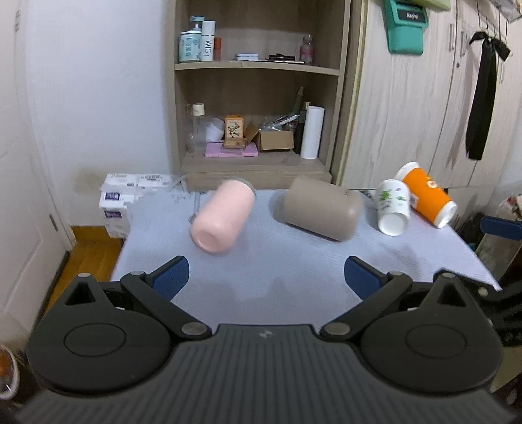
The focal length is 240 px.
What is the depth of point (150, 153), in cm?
101.4
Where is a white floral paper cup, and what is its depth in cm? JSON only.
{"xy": [393, 207], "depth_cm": 34.7}
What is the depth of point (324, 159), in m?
0.779
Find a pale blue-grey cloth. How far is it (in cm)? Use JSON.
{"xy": [293, 267], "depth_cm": 30.2}
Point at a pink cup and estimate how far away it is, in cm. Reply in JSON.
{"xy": [223, 216], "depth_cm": 29.8}
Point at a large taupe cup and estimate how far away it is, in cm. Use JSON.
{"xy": [318, 212], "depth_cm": 32.5}
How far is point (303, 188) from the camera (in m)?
0.333
